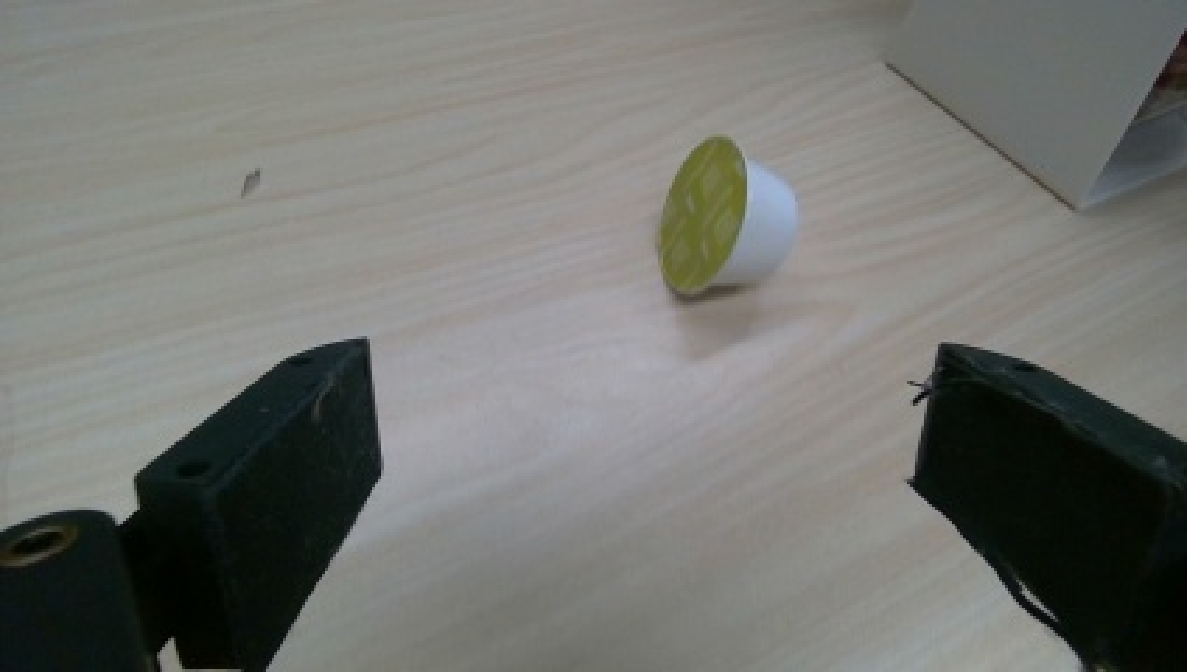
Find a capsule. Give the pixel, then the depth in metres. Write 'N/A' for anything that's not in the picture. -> (x=729, y=214), 0.196 m
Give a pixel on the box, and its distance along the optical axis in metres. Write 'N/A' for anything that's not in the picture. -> (x=1040, y=85), 0.266 m
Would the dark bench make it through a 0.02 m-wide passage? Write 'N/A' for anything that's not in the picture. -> N/A
